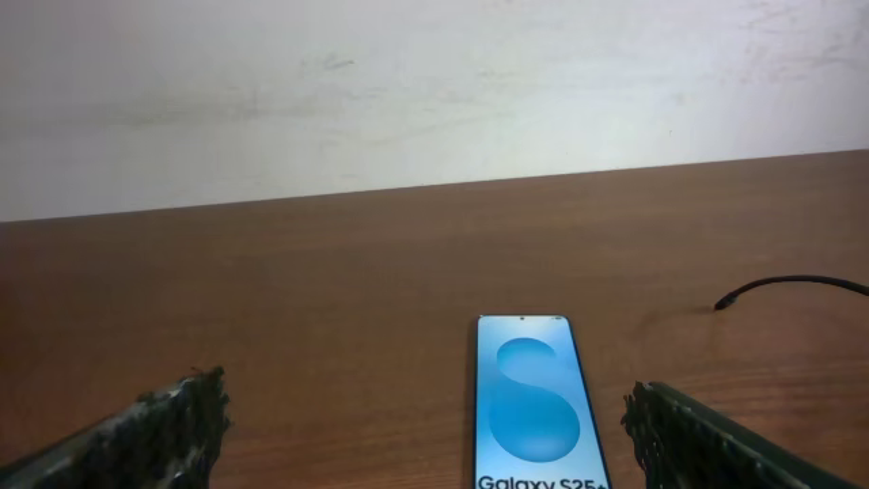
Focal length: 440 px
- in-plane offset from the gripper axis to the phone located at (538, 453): 6 cm right, then 16 cm down
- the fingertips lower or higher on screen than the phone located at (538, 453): higher
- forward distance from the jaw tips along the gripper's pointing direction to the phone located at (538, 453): 11 cm
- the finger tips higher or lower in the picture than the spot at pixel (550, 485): higher
